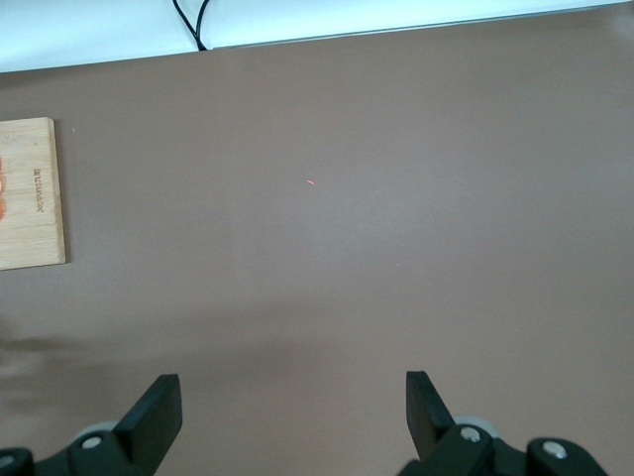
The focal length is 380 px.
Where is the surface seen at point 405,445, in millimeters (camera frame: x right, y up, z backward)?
(137, -329, -607)

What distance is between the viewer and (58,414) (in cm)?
61.0

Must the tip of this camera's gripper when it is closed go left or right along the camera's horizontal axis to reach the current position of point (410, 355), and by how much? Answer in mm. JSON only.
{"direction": "right", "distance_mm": 157}

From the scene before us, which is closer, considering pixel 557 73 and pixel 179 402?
pixel 179 402

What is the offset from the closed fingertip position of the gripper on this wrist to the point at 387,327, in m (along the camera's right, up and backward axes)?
(0.121, -0.082, -0.453)

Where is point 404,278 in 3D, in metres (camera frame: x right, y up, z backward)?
(0.138, -0.062, -0.621)

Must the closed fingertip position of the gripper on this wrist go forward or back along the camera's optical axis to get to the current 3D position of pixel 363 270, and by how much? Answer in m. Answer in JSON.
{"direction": "forward", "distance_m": 0.457}

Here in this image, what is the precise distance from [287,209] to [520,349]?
1.444ft

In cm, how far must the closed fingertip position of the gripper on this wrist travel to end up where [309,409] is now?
49.5

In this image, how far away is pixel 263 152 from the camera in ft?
2.062

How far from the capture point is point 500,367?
61.5cm

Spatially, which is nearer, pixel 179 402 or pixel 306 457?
pixel 179 402

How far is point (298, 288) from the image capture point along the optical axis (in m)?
0.620

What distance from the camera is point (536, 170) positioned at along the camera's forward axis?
0.628m

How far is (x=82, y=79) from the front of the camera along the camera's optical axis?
24.91 inches

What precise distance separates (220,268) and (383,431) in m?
0.371

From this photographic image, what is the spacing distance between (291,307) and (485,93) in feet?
1.564

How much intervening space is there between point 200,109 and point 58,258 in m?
0.332

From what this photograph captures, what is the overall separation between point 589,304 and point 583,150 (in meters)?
0.255

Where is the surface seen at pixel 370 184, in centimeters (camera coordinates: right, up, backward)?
(8.4, 8.9, -62.7)

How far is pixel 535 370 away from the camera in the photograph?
61.5 centimetres

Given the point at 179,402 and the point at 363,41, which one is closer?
the point at 179,402

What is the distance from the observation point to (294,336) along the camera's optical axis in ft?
2.023

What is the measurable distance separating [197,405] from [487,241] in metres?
0.538

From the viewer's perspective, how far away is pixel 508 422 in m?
0.611
